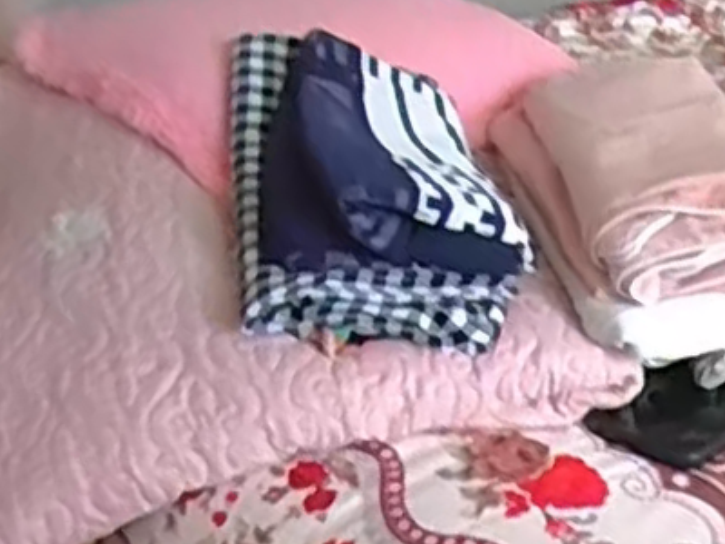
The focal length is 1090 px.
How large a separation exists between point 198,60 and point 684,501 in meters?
0.452

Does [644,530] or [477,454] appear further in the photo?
[477,454]

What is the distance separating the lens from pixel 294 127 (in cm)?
70.9

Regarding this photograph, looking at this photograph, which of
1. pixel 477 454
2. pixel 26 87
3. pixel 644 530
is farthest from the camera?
pixel 26 87

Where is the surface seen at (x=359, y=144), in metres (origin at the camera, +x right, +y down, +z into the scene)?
(-0.001, -0.077, 0.672)

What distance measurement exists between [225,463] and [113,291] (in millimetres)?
125

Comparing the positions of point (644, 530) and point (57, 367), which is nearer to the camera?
point (644, 530)

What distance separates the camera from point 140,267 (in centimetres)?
66.2

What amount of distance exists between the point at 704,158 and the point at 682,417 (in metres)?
0.163

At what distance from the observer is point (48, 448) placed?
612 mm

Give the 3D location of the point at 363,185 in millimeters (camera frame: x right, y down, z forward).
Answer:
(1, -47, 599)

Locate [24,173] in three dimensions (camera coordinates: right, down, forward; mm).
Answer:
(-228, -66, 768)

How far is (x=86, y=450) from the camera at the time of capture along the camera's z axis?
607 mm

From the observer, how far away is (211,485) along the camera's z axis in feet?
1.991

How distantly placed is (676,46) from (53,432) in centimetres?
97.7

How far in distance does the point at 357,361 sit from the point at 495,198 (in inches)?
4.95

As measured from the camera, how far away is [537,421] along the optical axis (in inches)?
25.03

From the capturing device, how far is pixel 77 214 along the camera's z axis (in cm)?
69.7

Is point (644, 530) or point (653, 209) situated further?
point (653, 209)

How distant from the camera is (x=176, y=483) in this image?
0.608 meters

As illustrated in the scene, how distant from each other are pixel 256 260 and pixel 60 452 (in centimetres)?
15.0

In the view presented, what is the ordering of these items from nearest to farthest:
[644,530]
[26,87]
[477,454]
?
[644,530]
[477,454]
[26,87]

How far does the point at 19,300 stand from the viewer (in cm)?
66.0
